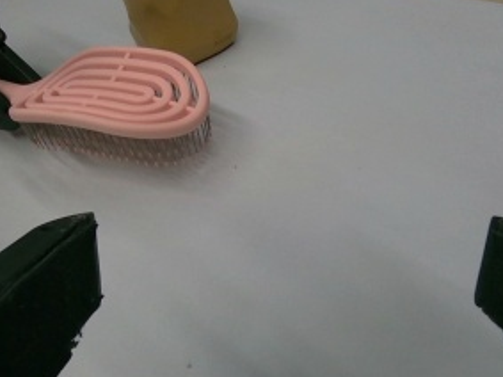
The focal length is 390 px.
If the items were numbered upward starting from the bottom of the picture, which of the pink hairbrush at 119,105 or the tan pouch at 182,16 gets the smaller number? the pink hairbrush
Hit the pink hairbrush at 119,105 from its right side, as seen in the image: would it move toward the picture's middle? no
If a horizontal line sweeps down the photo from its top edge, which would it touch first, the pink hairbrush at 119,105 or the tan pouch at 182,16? the tan pouch
